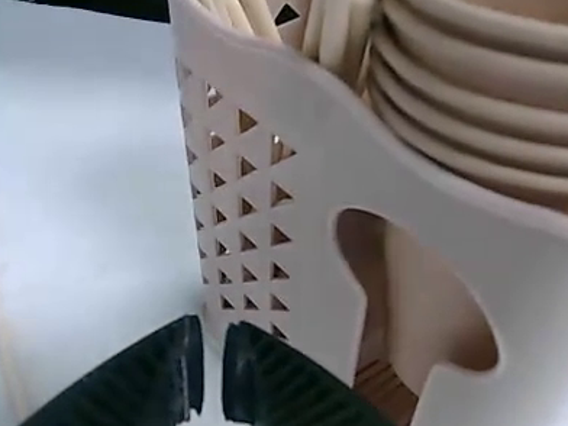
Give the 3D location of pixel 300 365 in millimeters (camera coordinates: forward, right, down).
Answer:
(119, 3, 28)

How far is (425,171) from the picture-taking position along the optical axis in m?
0.12

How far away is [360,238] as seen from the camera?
15.9 cm

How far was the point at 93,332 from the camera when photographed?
277mm

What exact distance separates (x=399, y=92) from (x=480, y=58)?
0.02 meters

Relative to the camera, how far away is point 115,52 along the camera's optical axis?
0.45 metres

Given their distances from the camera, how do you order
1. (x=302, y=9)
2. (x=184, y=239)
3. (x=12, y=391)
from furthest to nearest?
(x=184, y=239), (x=12, y=391), (x=302, y=9)

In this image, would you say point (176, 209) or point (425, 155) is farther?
point (176, 209)

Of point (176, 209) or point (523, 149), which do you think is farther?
point (176, 209)

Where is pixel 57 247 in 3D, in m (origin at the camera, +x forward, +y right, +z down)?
(0.314, -0.111, 0.017)

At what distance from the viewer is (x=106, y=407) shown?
101mm

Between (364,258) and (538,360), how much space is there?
1.92 inches

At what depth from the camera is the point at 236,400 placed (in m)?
0.13

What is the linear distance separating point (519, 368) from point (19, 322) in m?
0.22

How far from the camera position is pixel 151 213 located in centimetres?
33.2

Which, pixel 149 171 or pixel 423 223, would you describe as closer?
pixel 423 223

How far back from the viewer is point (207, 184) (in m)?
0.21

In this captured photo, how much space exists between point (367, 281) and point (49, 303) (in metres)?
0.18

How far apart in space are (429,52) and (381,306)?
0.08 meters

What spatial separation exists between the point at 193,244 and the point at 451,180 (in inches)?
8.44

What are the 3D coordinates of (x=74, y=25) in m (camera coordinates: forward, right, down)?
(0.474, -0.152, -0.136)

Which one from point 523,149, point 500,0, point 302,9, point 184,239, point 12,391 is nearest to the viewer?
point 523,149

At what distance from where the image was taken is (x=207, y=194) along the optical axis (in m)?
0.21
